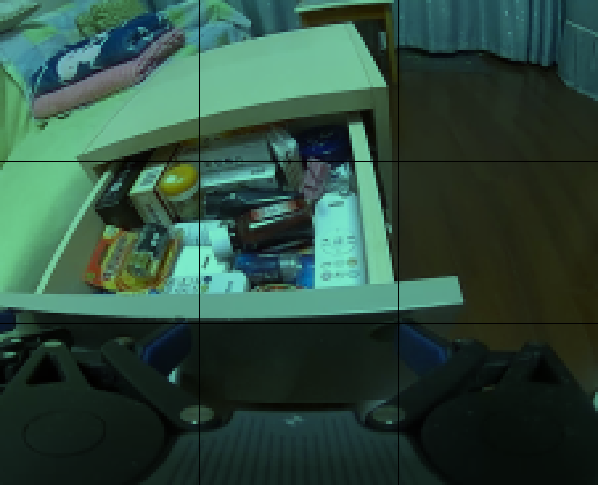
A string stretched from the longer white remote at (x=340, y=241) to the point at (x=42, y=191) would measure 55.3 centimetres.
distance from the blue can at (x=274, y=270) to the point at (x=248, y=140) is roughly 17.1 centimetres
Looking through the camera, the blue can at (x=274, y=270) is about 29.6 centimetres away.
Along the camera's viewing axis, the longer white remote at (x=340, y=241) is 31.7 centimetres out.
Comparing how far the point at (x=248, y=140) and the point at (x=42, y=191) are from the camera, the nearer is the point at (x=248, y=140).
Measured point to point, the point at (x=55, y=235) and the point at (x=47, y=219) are 3.2 centimetres apart.
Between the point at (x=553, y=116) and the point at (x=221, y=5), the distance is 159.7 centimetres.
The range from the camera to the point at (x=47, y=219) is 45.0 centimetres.
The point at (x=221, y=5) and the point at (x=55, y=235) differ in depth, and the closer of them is the point at (x=55, y=235).
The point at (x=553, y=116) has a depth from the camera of 99.4 centimetres.
